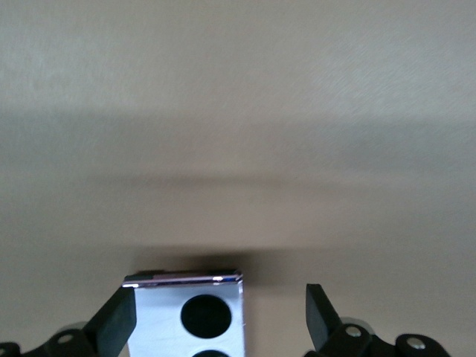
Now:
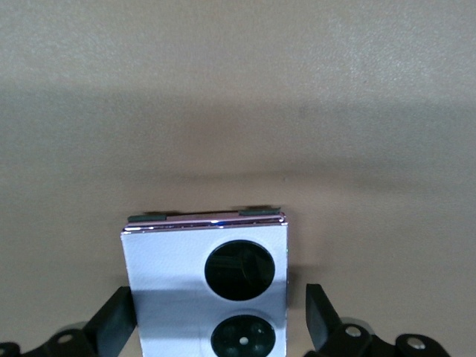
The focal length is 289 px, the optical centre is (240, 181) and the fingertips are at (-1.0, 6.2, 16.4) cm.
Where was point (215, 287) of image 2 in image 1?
[189, 327]
